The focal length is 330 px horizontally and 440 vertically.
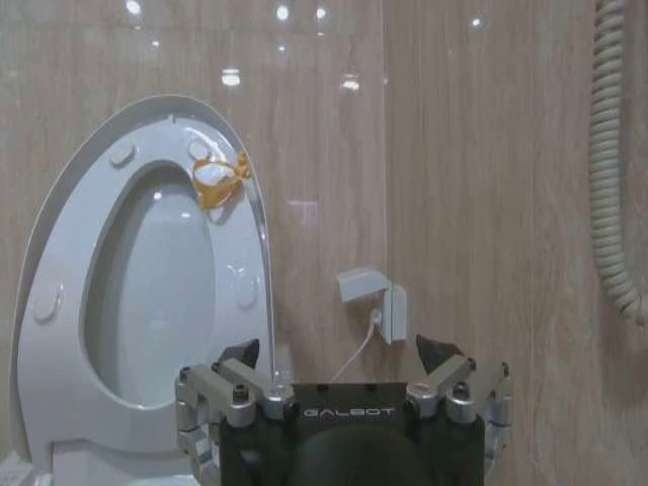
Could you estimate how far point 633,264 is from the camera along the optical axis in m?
0.26

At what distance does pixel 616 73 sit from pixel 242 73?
77.5 centimetres

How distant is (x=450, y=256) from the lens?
56.0 centimetres

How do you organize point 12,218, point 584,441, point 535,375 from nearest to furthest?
point 584,441
point 535,375
point 12,218

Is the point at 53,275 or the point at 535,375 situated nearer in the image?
the point at 535,375

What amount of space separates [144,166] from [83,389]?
27.7 cm

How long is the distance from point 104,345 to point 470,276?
22.67 inches

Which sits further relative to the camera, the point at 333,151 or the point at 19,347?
the point at 333,151

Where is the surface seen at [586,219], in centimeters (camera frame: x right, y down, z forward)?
(23.6, -2.1, 29.8)

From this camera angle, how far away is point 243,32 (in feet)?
2.79

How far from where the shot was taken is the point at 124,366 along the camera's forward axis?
531mm

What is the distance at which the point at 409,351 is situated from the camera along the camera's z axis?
0.76 meters

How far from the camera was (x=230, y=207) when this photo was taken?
0.54 meters

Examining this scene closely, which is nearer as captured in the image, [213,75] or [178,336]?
[178,336]

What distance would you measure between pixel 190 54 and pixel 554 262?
2.824ft

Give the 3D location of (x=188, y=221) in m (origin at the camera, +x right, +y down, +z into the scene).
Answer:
(-0.248, -0.038, 0.580)

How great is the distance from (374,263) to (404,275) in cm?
10.0

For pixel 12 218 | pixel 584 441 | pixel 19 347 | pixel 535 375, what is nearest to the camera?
pixel 584 441

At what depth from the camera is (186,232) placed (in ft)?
1.90

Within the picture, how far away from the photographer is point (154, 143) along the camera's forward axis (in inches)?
22.70

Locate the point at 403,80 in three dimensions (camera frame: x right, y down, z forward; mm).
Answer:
(176, -298, 766)

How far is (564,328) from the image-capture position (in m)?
0.33

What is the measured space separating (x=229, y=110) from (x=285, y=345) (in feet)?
1.55
